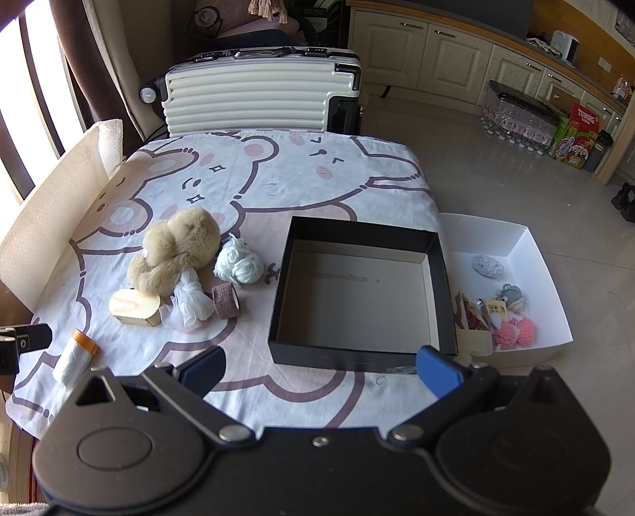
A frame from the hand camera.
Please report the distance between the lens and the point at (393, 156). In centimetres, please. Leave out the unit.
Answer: 61.0
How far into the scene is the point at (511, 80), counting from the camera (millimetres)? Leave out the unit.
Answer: 1072
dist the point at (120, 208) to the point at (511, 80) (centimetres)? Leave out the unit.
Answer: 176.9
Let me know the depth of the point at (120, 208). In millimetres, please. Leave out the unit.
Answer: 492
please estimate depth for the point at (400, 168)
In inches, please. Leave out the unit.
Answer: 23.0
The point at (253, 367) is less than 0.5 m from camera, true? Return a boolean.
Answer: true
